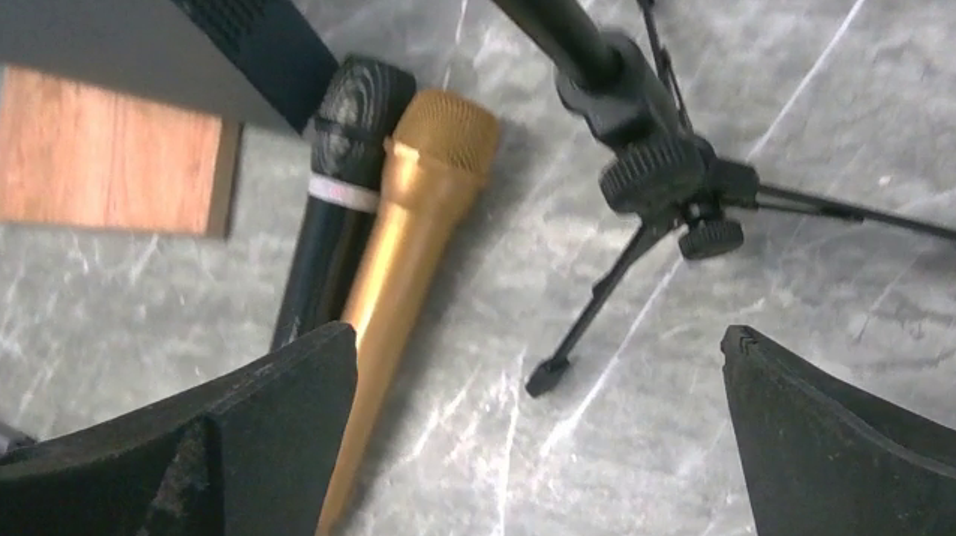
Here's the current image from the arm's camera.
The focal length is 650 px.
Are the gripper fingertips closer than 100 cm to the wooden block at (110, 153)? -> yes
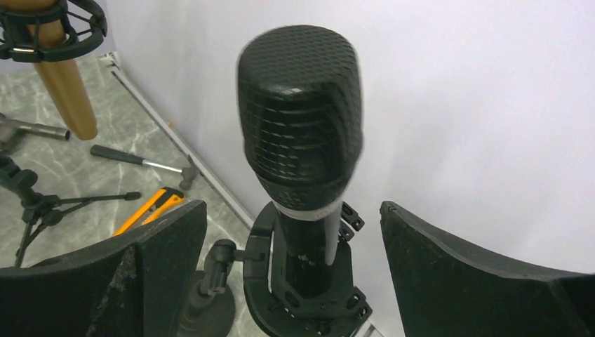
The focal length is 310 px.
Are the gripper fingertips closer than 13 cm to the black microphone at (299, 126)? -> yes
